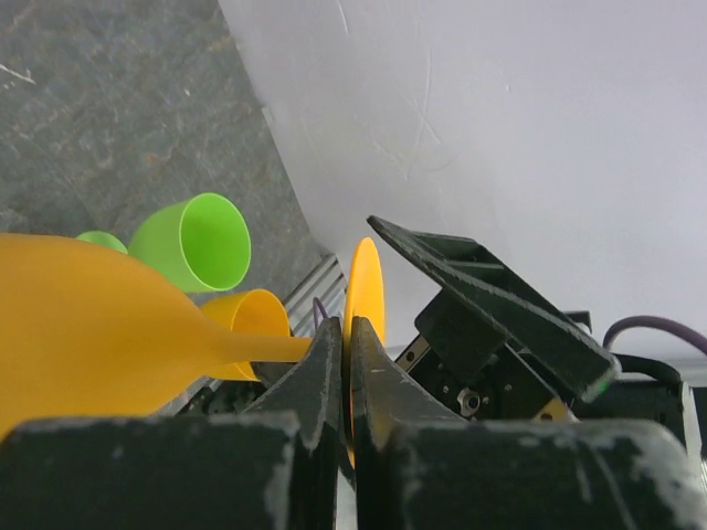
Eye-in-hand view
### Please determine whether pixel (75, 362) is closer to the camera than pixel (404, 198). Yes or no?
Yes.

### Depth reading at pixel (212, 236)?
Maybe 441 mm.

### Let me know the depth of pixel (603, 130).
642 mm or so.

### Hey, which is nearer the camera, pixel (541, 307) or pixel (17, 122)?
Going with pixel (541, 307).

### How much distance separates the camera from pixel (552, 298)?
It's 780 mm away.

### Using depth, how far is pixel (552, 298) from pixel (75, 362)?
Best guess: 756 mm.

